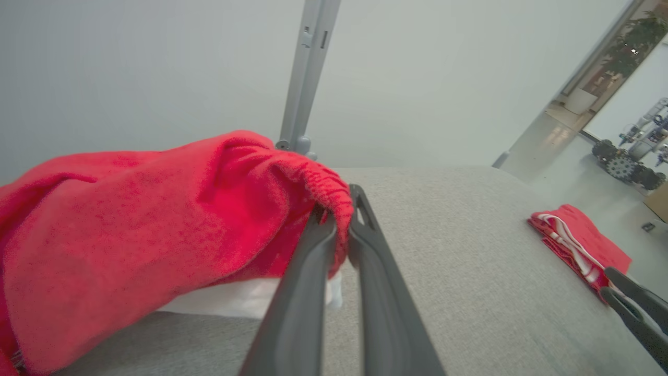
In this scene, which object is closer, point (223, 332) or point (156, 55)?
point (223, 332)

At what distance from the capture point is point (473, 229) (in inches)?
15.45

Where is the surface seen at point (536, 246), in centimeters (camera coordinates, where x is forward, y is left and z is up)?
(41.4, -33.6, -11.0)

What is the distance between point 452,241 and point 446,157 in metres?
0.70

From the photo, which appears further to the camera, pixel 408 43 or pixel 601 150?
pixel 601 150

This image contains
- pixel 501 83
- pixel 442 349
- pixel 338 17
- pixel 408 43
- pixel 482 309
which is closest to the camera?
pixel 442 349

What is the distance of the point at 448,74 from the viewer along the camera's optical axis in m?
0.71

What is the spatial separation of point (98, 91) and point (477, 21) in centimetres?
83.7

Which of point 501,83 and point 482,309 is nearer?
point 482,309

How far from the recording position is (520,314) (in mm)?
293

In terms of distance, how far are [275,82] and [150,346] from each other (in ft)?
1.62

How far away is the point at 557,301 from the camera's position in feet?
1.09

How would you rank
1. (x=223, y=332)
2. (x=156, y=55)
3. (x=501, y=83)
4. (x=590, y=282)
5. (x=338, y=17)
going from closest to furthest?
(x=223, y=332)
(x=590, y=282)
(x=156, y=55)
(x=338, y=17)
(x=501, y=83)

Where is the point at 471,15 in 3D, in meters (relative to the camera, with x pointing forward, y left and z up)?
(0.612, -0.337, 0.405)

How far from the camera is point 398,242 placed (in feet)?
1.06

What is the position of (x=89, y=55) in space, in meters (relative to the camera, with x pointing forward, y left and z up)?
(0.392, 0.400, 0.204)

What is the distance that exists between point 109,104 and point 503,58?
0.99 m

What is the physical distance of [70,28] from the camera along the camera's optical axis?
360 mm

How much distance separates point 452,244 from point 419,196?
98 mm

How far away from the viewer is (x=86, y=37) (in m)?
0.38

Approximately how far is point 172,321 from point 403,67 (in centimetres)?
67.5

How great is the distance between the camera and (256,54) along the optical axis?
0.49 metres

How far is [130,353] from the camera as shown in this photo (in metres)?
0.17
